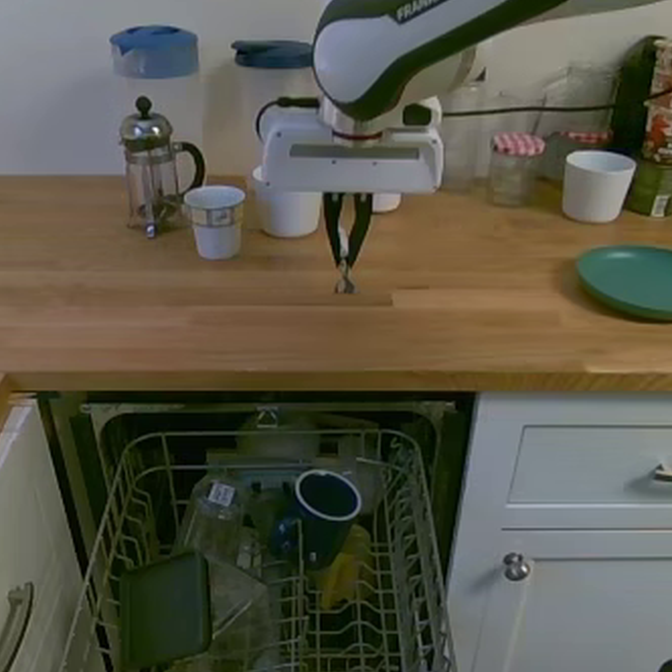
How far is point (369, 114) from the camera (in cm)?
69.3
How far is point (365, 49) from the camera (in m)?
0.651
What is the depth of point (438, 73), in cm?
69.8
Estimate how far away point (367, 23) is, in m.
0.643
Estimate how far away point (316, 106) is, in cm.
83.6
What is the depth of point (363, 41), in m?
0.649
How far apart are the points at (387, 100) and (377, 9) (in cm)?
6.8
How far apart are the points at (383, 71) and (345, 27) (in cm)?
4.9
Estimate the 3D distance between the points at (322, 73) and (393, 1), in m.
0.087
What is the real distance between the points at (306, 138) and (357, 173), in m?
0.068
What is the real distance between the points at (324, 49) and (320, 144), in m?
0.182
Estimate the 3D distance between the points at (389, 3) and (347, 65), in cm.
5.8
